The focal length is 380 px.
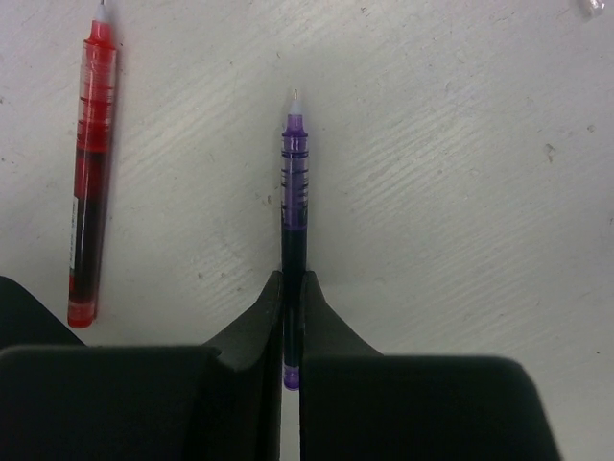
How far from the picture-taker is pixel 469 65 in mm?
120

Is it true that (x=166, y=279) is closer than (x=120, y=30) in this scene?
No

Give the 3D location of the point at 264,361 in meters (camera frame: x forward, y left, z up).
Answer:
(0.070, 0.009, -0.024)

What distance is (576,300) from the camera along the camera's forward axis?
0.154 meters

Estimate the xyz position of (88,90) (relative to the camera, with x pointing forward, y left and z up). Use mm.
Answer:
(119, 72, 46)

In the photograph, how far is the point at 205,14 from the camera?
0.380 feet

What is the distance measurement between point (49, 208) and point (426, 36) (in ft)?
0.489

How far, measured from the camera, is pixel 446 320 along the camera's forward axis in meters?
0.159

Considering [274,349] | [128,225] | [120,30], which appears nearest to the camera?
[274,349]

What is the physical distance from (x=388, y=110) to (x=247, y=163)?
5.2 centimetres

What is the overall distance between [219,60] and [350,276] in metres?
0.092

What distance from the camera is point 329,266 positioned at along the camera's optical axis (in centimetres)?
14.9

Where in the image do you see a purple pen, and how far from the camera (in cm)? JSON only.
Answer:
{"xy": [295, 181], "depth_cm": 12.8}

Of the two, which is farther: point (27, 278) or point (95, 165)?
point (27, 278)

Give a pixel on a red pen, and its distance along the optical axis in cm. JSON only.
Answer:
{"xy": [91, 172], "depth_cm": 13.0}

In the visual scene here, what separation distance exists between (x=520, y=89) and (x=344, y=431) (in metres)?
0.130

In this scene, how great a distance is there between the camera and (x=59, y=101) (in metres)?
0.127

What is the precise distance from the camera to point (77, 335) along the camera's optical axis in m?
0.165

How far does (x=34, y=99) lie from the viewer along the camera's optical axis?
12.6cm
